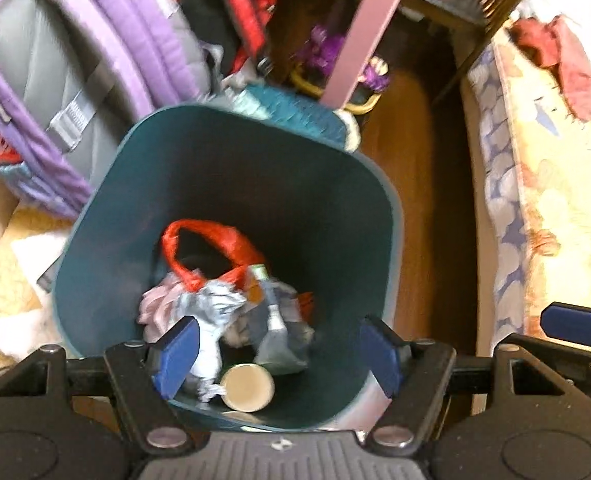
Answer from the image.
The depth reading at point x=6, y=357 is 16.8 inches.
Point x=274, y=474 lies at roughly 2.0 inches from the camera.
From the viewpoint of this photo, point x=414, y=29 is 62.6 inches away.
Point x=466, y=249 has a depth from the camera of 44.7 inches.
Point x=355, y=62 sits 27.2 inches from the camera.
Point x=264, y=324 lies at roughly 13.8 inches from the camera.
